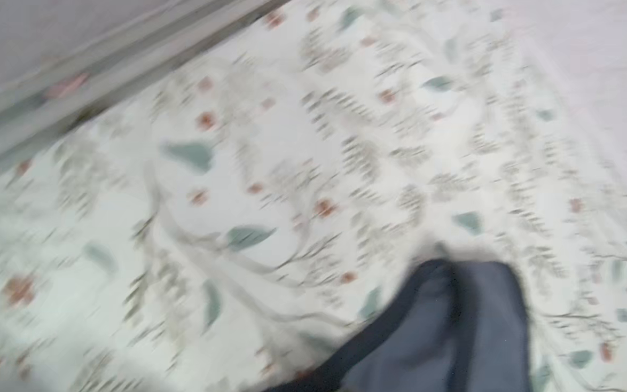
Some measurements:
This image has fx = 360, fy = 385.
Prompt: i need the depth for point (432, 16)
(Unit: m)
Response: About 0.341 metres.

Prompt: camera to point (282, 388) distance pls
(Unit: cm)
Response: I'd say 19.3 centimetres.

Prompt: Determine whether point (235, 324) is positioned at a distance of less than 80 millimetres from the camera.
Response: no

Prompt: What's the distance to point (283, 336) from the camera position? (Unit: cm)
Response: Around 20.5 centimetres.

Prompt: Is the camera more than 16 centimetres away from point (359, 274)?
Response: yes

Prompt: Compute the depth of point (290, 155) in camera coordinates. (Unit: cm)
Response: Looks like 24.4 centimetres.

